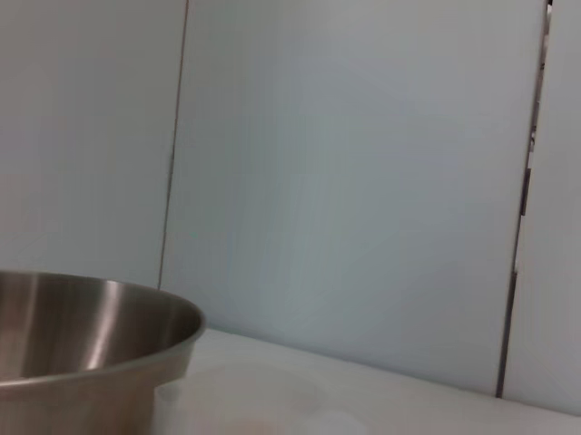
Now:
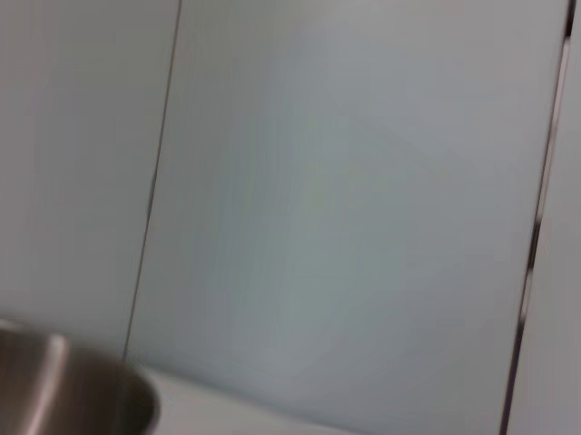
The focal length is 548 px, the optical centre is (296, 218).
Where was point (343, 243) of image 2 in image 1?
[353, 182]
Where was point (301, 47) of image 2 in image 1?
[303, 0]
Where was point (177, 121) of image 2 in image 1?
[191, 81]
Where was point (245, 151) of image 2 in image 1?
[257, 104]
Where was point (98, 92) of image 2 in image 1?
[114, 59]
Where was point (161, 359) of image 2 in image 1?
[194, 300]
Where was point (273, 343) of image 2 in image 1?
[295, 278]
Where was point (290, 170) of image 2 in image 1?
[300, 119]
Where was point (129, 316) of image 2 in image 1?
[162, 265]
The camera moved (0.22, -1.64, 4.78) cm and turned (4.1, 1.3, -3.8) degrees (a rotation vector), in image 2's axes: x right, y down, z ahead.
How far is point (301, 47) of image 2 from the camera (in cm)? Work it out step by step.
Same point in image 1: (303, 0)
Lens distortion: small
With the camera's turn undone = (303, 0) rotated by (-4.1, -1.3, 3.8) degrees = (303, 45)
Shift in x = 303 - 301 = 2 px, too small to triangulate
Estimated depth ≈ 57.4 cm
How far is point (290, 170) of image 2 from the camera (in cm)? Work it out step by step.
Same point in image 1: (300, 119)
Lens distortion: small
With the camera's turn undone = (300, 119) rotated by (-4.1, -1.3, 3.8) degrees = (293, 159)
Shift in y = 159 - 170 = -11 px
Pixels from centre = 159 - 218 = -59 px
Depth = (focal length × move down - pixels from centre × move ahead) / shift = (548 × (-1.64) - (-59) × 4.78) / (-11) = (-898.72 - (-282.02)) / (-11) = -616.7 / (-11) = 56.1 cm
